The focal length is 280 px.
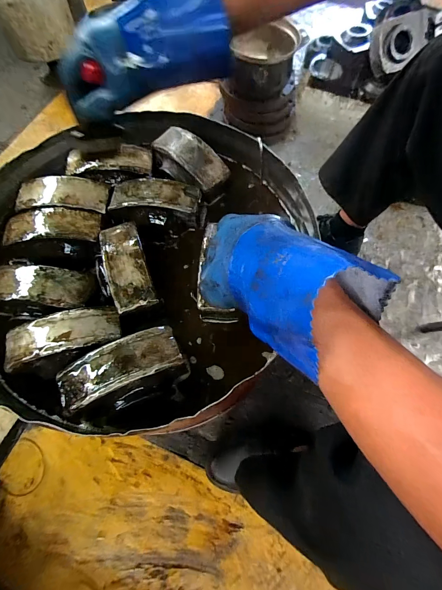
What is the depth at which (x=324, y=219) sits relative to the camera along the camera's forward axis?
78.3 centimetres

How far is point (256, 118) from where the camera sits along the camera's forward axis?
38.39 inches

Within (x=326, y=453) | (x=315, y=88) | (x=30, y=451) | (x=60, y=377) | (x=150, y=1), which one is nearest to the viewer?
(x=150, y=1)

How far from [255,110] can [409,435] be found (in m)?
1.064

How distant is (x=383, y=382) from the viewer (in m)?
0.170

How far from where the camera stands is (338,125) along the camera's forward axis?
1.095 metres

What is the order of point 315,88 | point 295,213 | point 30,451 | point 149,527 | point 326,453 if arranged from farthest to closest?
point 315,88 > point 30,451 > point 149,527 > point 295,213 > point 326,453

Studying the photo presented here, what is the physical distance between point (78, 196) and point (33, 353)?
26.9 centimetres

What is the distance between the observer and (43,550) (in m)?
0.620

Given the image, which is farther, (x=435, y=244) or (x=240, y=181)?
(x=435, y=244)

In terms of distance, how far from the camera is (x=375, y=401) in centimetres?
16.9

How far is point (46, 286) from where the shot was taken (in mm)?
416

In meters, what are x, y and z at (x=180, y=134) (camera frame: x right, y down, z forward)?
(-0.076, -0.299, 0.528)

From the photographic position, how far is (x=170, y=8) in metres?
0.283

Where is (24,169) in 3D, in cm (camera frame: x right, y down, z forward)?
(-38.0, -24.4, 54.9)

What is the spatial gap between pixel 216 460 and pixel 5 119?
1.584m

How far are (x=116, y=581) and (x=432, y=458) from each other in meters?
0.751

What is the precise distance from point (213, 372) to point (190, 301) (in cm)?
12.4

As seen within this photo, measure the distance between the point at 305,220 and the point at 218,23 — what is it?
0.989ft

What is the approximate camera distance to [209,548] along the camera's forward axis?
60.7 centimetres

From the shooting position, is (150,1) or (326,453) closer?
(150,1)

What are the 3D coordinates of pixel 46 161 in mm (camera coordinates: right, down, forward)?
(-342, -261, 555)

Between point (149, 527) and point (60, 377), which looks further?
point (149, 527)
